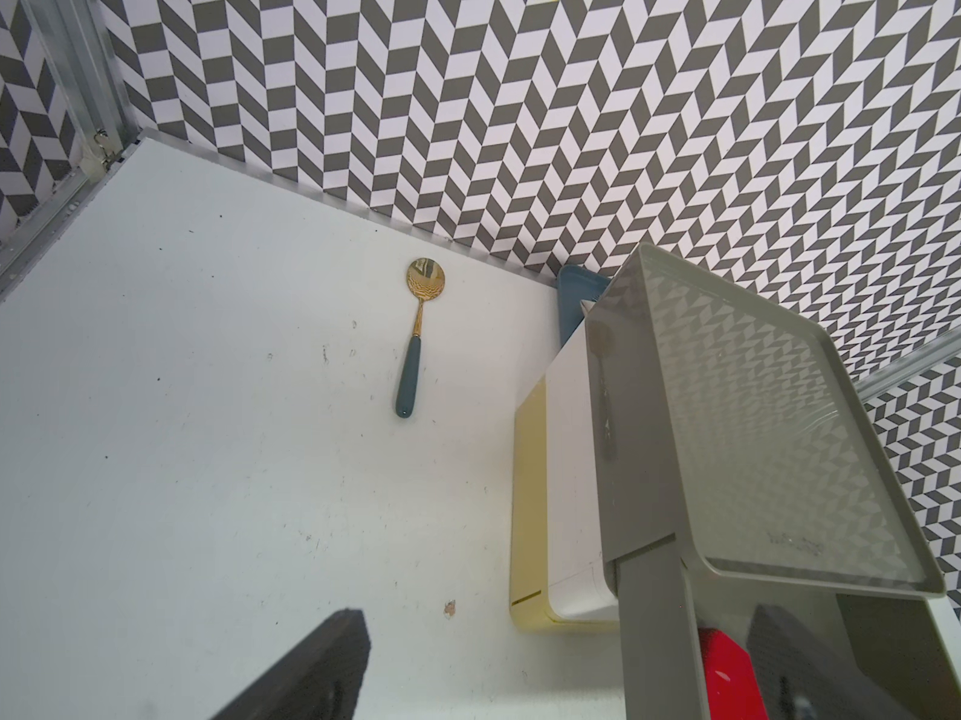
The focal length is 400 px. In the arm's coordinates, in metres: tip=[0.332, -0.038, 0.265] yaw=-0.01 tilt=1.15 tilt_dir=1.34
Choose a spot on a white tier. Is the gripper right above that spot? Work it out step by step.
White tier: pixel (570, 452)
Going straight down, the gripper lands at: (379, 674)
Gap right in the image ~ 0.095 m
Gap up in the image ~ 0.129 m
Image right, in the arm's axes = (cos(yaw), sin(yaw)) = (cos(-0.01), sin(-0.01)) = (1.000, -0.010)
Image up, in the arm's axes = (-sin(yaw), cos(yaw)) = (0.010, 1.000)
Move = gap right * image right + gap up * image up = 0.095 * (1.000, -0.010) + 0.129 * (0.010, 1.000) = (0.096, 0.128) m
Target = tip + move = (0.332, -0.038) + (0.096, 0.128) = (0.428, 0.090) m
Length of the move = sqrt(0.096**2 + 0.128**2) = 0.160 m
Lined up (within 0.02 m)? 0.160 >= 0.02, so no
